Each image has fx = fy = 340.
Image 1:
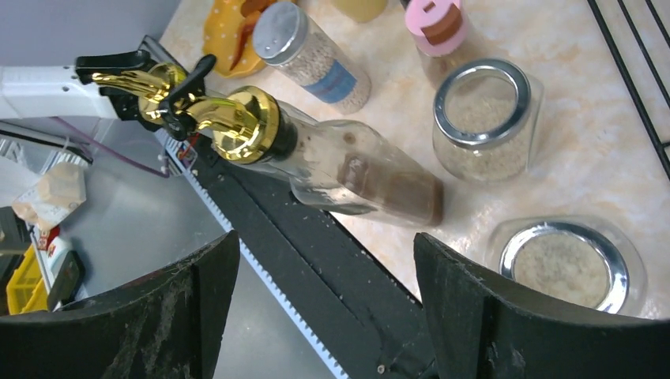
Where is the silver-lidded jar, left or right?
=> Right
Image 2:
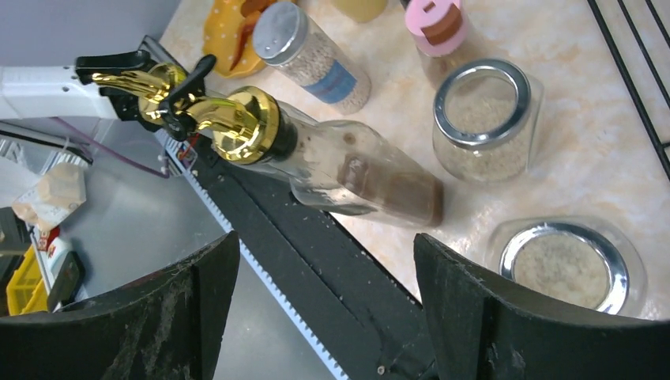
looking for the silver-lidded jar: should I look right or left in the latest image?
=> Right
